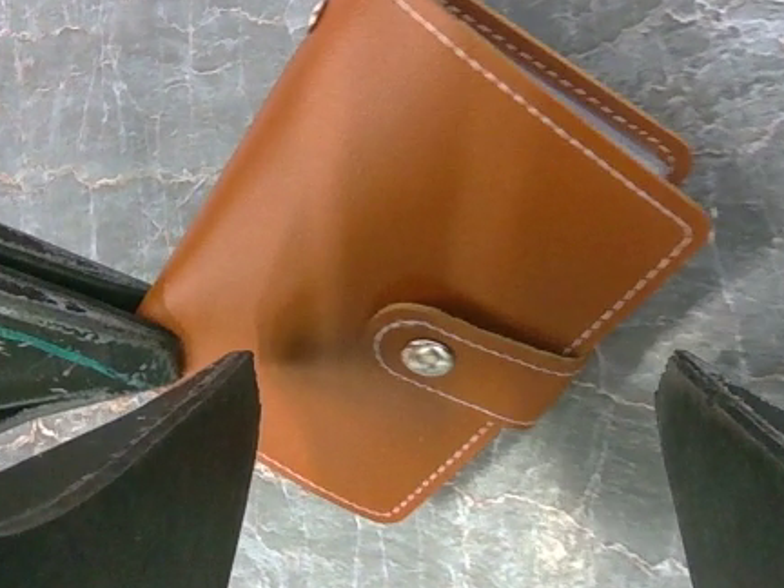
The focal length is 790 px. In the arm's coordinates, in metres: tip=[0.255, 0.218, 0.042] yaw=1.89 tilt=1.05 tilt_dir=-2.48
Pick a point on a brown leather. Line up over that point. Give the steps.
Brown leather: pixel (434, 207)
Going straight down, the gripper lands at: (457, 366)
Error right in the picture ≈ 0.005 m, ignoring height (the point only appears left of the landing spot because of the viewpoint)
Error up in the picture ≈ 0.028 m
Picture right, in the arm's axes = (cos(yaw), sin(yaw)) = (cos(1.89), sin(1.89)) = (-0.314, 0.949)
Picture up, in the arm's axes = (-sin(yaw), cos(yaw)) = (-0.949, -0.314)
Move = error right × picture right + error up × picture up = 0.005 × (-0.314, 0.949) + 0.028 × (-0.949, -0.314) = (-0.028, -0.004) m
New position = tip + move = (0.255, 0.218) + (-0.028, -0.004) = (0.227, 0.214) m
Length of the move = √((-0.028)² + (-0.004)²) = 0.028 m
Lined up before moving (within 0.02 m)? 0.028 ≥ 0.02, so no
